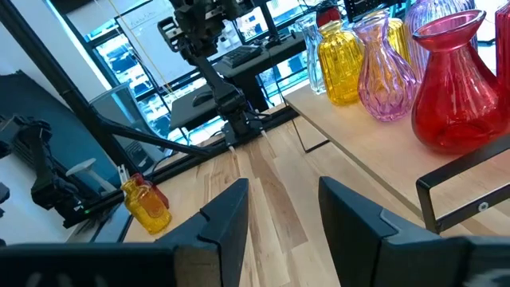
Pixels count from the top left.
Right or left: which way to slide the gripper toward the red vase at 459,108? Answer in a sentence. The answer is right.
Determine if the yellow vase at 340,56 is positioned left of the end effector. No
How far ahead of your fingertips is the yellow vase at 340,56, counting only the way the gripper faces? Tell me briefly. Around 27.7 cm forward.
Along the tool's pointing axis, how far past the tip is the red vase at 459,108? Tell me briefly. 9.2 cm along the approach axis.
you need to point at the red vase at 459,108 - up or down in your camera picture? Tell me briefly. Needs to go up.
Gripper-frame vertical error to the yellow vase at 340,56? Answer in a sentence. Moving 4.4 cm up aligns it.
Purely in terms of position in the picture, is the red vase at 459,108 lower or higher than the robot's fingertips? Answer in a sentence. The red vase at 459,108 is higher in the picture.
